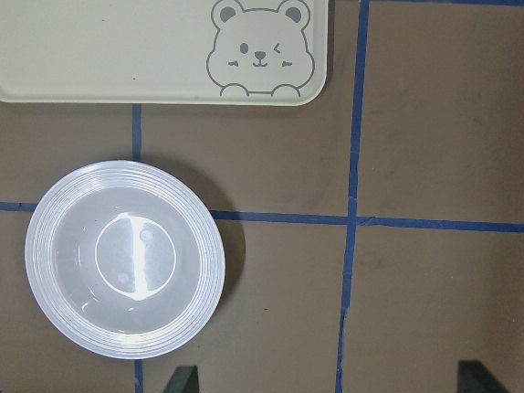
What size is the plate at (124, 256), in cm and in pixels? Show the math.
True size ≈ 22.1 cm
Edges: (26, 260), (224, 260)
Apparent size = 224 − 26 = 198 px
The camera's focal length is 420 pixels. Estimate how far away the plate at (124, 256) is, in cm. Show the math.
Distance from the camera = focal length × true size / apparent size = 420 × 22.1 / 198 = 46.9 cm
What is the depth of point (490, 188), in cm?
46.9
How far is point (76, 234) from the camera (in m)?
0.477
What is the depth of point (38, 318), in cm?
51.5
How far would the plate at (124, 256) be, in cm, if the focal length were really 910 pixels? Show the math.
Distance from the camera = focal length × true size / apparent size = 910 × 22.1 / 198 = 101.6 cm
